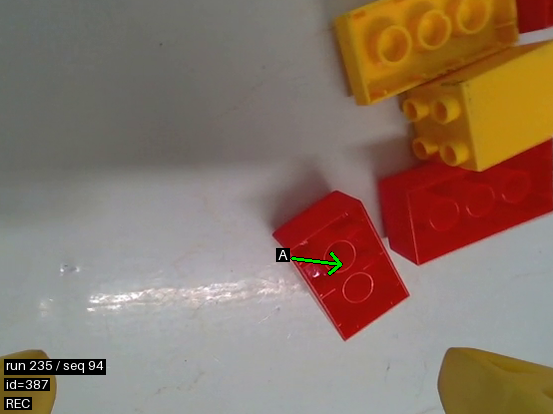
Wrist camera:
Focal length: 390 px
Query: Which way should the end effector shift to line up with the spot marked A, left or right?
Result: right
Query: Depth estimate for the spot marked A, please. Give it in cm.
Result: 14.4
